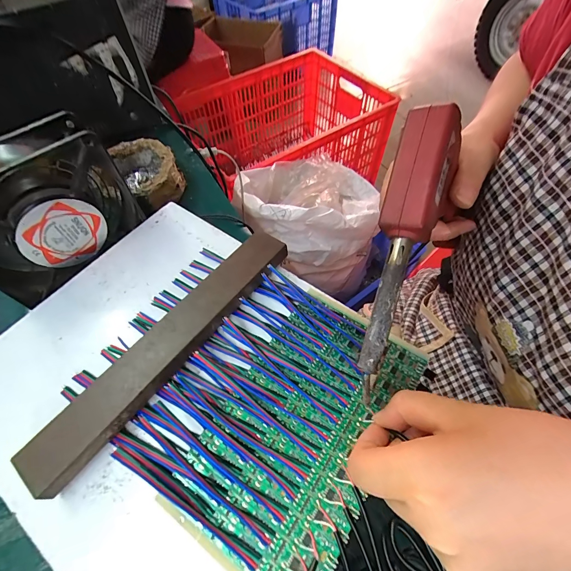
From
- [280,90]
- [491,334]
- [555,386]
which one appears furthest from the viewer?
[280,90]

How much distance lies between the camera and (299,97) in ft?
4.678

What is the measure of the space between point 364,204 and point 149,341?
72.9cm

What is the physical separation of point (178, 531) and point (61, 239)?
218mm

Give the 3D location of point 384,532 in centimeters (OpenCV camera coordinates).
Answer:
(5.3, 13.4, 17.0)

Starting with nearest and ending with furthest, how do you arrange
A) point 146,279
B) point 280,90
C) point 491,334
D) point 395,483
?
point 395,483 → point 491,334 → point 146,279 → point 280,90

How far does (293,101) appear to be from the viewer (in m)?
1.419

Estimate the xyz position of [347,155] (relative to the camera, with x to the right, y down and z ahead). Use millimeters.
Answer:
(216, -452, 1088)

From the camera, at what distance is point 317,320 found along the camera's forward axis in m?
0.231

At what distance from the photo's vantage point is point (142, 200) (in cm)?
30.7

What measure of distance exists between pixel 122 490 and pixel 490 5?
2.656 m

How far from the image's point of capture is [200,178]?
14.52 inches

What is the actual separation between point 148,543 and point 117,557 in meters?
0.017

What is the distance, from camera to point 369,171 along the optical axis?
4.074ft

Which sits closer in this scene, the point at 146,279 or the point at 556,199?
the point at 556,199

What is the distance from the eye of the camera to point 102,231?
26.3cm

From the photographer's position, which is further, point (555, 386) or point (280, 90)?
point (280, 90)

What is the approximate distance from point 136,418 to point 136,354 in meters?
0.039

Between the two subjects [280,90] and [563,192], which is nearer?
[563,192]

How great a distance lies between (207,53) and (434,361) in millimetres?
1341

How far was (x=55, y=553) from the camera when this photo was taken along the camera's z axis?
0.166 metres

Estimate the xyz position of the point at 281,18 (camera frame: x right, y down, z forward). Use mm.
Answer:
(-24, -1534, 1802)

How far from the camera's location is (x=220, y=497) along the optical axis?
6.94 inches
